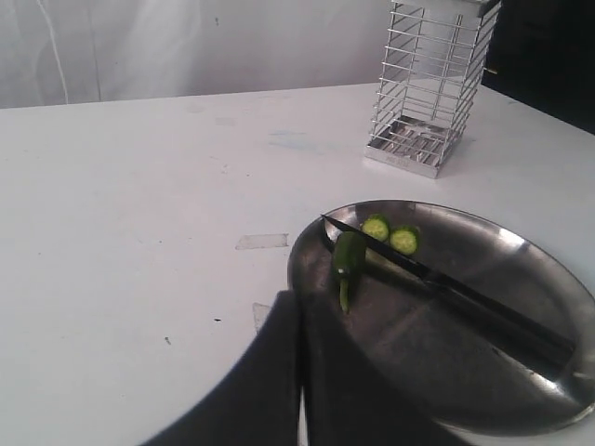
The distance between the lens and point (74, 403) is 27.0 centimeters.
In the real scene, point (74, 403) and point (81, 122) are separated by 44.2 centimeters, point to point.
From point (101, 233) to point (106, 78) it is 40.8 centimeters.
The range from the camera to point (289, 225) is 45.3 centimeters.
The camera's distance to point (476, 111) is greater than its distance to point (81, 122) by 23.6 centimeters.
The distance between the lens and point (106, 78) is 72.8 centimeters.
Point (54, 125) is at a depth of 59.6 centimeters.
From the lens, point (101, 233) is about 41.1 centimeters away.
